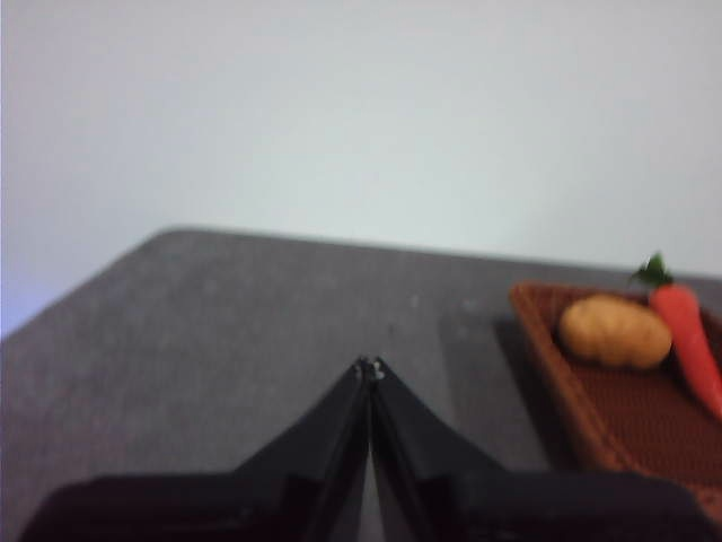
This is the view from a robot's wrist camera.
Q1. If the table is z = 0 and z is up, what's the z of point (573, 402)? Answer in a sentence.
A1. It's 6.7 centimeters up.

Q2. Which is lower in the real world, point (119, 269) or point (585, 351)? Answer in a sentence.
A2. It's point (119, 269).

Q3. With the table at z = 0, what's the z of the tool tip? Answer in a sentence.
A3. I'd estimate 17.4 centimeters.

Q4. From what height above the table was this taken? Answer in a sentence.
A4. It's 24.7 centimeters up.

